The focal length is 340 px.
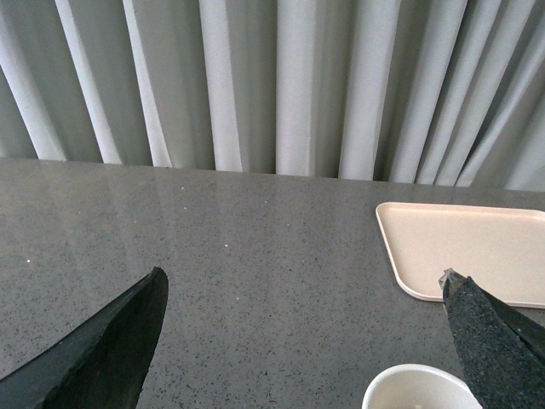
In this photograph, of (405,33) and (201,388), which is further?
(405,33)

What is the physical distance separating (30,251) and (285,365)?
404mm

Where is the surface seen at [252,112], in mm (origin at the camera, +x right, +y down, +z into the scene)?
(-38, -190, 667)

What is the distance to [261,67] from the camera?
628 mm

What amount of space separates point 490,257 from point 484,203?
176 mm

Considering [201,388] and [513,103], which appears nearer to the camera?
[201,388]

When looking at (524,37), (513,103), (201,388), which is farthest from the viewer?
(513,103)

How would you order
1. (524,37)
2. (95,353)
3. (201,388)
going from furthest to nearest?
(524,37)
(201,388)
(95,353)

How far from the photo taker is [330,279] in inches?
17.36

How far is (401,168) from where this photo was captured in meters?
0.682

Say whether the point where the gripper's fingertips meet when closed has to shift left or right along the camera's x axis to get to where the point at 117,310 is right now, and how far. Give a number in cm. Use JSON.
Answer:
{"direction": "left", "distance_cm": 4.5}

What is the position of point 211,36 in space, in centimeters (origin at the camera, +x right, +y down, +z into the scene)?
(-10.0, -28.7, 56.0)

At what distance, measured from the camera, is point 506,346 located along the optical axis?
7.5 cm

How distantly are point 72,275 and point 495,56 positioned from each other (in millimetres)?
703

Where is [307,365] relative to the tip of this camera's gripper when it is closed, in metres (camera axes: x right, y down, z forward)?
(0.027, 0.133, 0.233)

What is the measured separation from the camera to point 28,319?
38.1cm

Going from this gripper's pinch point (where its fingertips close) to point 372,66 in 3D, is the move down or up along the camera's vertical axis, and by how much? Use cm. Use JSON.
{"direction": "up", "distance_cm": 26.3}

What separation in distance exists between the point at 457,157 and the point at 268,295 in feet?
1.557

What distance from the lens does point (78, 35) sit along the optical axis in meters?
0.570

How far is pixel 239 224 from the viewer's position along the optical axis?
0.546 m

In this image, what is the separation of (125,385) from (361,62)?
60.6 centimetres

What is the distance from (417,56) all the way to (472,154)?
8.74 inches

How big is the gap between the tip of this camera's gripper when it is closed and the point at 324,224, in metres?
0.454

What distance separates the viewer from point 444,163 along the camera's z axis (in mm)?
662

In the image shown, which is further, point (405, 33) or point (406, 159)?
point (406, 159)

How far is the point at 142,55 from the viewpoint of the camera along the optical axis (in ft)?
1.869

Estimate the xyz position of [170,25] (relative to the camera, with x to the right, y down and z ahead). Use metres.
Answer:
(-0.174, -0.317, 0.580)
